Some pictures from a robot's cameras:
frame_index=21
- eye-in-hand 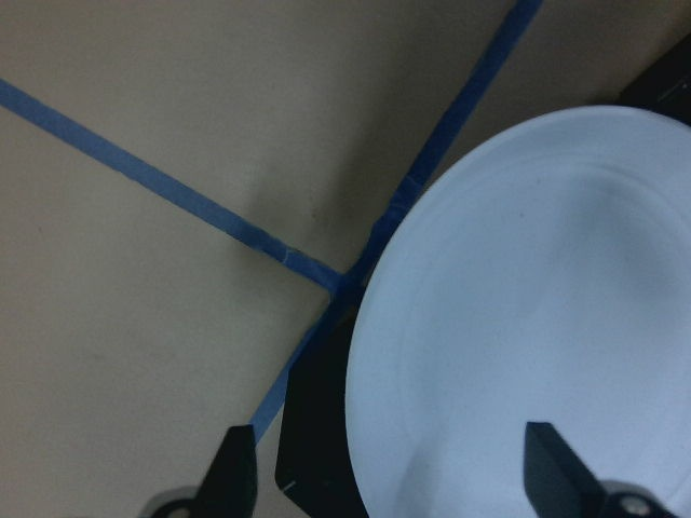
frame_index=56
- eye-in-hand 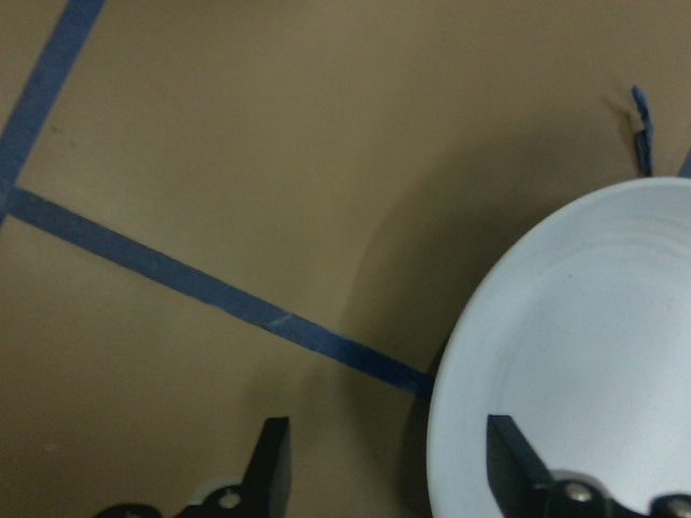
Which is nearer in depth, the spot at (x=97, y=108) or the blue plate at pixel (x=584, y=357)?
the spot at (x=97, y=108)
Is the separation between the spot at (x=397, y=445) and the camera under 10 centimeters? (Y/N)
N
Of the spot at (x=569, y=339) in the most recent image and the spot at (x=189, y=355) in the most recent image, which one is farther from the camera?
the spot at (x=569, y=339) in the most recent image
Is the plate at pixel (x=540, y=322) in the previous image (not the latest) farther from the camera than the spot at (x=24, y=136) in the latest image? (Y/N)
Y
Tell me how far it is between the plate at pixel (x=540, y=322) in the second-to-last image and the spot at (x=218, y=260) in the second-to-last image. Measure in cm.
14.2 centimeters
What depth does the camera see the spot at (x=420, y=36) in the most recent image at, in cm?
19.5 centimeters
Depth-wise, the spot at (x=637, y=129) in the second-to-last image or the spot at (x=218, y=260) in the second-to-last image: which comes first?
the spot at (x=637, y=129) in the second-to-last image
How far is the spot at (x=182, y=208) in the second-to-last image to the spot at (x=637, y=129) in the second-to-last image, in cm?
18.2 centimeters
